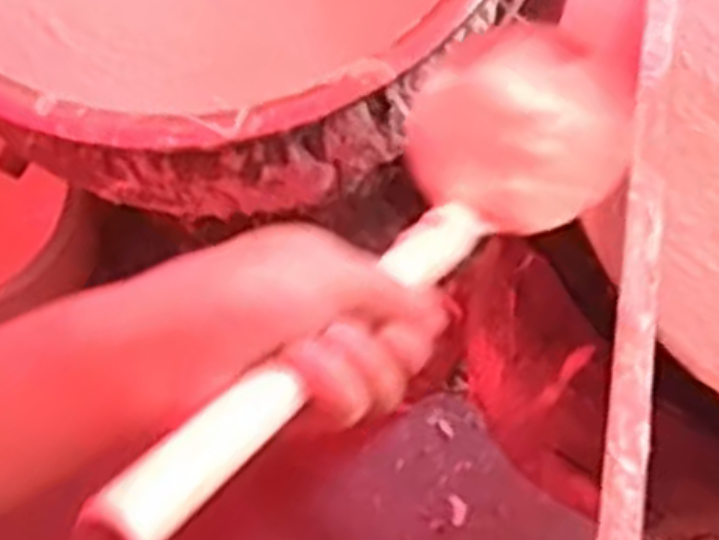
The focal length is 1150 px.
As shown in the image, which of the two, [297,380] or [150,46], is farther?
[150,46]

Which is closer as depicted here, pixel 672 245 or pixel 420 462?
pixel 672 245

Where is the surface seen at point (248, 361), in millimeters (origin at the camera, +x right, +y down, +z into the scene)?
(-34, 28, 356)

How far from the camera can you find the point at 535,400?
847 millimetres

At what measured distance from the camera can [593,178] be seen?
493 millimetres

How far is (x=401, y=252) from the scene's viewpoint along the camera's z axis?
0.451 meters

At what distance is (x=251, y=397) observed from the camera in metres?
0.347

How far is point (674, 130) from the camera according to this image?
1.892ft

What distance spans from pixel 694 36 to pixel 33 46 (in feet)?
1.567

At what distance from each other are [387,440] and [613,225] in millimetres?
840

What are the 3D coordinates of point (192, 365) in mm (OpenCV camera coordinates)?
(-51, 29, 350)

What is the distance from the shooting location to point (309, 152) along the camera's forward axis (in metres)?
0.869

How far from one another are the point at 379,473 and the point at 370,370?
98.0 centimetres

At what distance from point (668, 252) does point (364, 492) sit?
823 millimetres

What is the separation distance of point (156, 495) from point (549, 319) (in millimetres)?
466

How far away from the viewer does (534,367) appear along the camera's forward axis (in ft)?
2.712

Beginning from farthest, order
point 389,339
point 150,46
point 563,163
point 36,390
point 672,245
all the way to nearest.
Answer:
point 150,46 → point 672,245 → point 563,163 → point 389,339 → point 36,390

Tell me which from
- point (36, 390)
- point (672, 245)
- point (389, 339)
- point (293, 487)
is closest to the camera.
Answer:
point (36, 390)

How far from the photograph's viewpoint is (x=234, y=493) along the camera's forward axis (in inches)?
51.74

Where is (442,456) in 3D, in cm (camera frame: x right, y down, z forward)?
(9.7, 21.9, 134.8)

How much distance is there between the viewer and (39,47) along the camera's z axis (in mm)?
840

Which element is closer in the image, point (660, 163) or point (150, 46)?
point (660, 163)

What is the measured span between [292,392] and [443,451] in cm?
101.1
